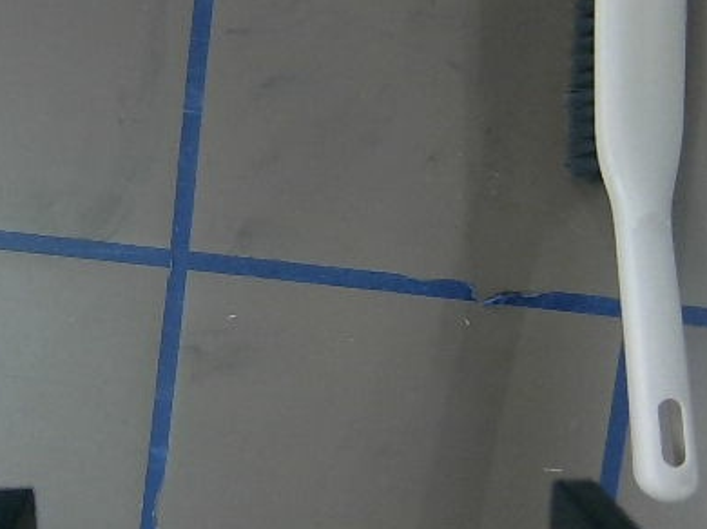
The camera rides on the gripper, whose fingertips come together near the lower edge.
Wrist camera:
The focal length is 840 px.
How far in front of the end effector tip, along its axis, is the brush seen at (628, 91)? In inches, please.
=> Approximately 8.7 inches.
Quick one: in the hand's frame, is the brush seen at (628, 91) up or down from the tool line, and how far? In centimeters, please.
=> Move 8.6 centimeters up.
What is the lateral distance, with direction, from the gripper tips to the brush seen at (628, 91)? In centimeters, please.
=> Around 16.6 centimeters right.
